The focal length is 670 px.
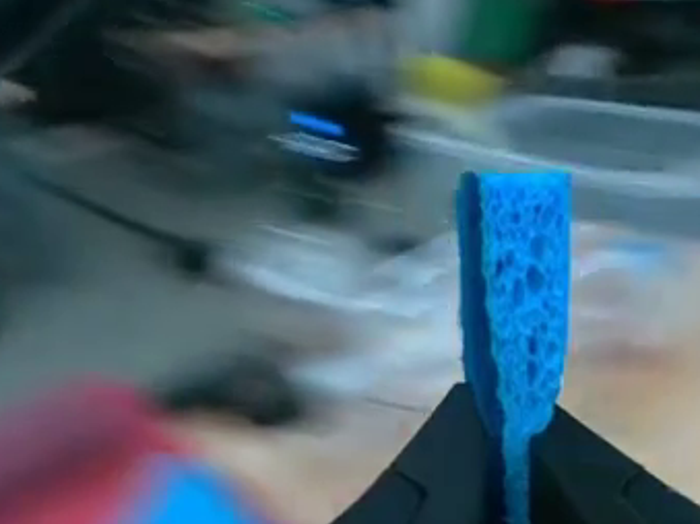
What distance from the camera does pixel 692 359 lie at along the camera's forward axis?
0.465 m

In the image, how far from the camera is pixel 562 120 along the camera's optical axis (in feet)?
2.036

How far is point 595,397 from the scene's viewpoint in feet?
1.432

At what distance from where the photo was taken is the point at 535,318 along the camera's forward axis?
0.270 ft

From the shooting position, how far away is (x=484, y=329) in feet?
0.271

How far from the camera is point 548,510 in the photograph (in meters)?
0.073

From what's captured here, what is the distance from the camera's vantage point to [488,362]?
0.082m

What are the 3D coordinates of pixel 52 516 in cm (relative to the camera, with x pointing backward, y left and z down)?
(-32.9, 14.0, 12.2)

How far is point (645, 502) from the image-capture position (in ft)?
0.204

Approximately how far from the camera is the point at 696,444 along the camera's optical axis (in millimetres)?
382

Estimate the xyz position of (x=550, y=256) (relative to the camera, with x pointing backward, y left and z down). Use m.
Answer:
(-0.083, -0.025, -0.001)
